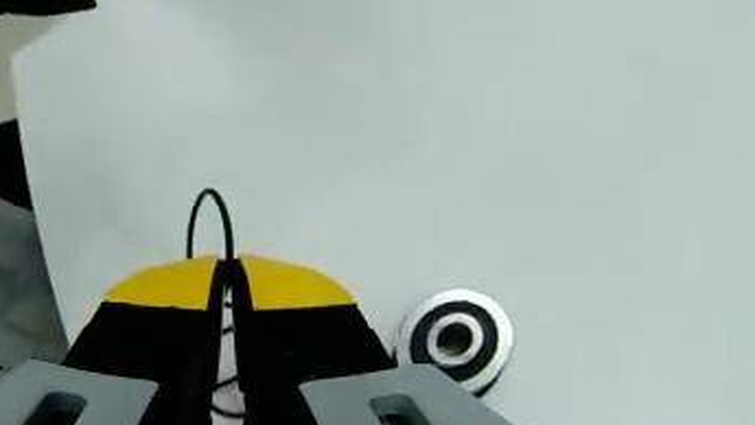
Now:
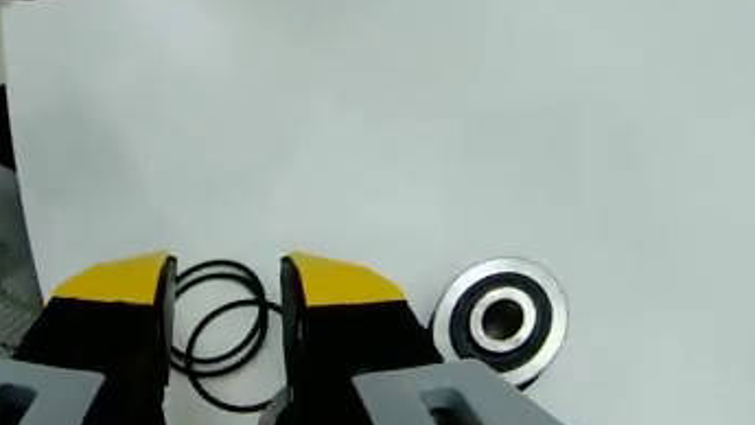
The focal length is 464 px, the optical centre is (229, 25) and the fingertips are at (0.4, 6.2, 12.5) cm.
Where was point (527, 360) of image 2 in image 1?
[477, 371]
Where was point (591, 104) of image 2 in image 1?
[550, 148]
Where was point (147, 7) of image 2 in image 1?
[153, 57]
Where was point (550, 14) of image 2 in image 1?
[521, 63]
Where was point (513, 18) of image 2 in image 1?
[486, 68]
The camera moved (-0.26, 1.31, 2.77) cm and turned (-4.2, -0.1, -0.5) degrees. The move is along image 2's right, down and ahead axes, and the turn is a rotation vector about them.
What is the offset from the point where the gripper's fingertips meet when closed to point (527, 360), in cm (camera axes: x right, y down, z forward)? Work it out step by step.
Match in image 1: (477, 371)
Lens distortion: too large to triangulate
Depth by eye ≈ 8.2 cm
Right of the camera ≈ 8.1 cm
Down from the camera ≈ 9.1 cm
Offset = (right, down, depth) - fingertips = (8.1, 9.1, 8.2) - (0.4, 6.2, 12.5) = (7.7, 2.9, -4.3) cm
Between the fingers? no
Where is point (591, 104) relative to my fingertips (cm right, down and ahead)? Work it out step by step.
Match in image 1: (550, 148)
Lens distortion: too large to triangulate
Depth by eye ≈ 15.0 cm
Right of the camera ≈ 15.3 cm
Down from the camera ≈ 3.3 cm
Offset = (right, down, depth) - fingertips = (15.3, 3.3, 15.0) - (0.4, 6.2, 12.5) = (14.9, -2.9, 2.5) cm
Between the fingers? no
